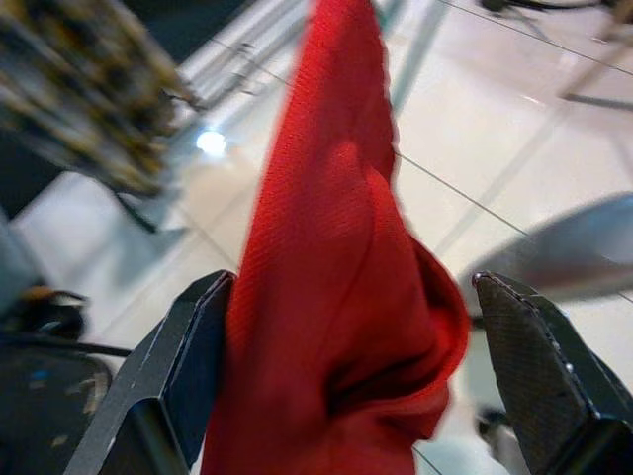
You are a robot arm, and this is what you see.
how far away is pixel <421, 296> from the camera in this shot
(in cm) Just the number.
14.1
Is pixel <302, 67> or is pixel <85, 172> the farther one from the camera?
pixel <85, 172>
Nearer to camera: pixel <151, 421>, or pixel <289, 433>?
pixel <151, 421>
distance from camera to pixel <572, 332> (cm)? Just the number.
7.7
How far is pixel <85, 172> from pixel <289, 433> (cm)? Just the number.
104.2
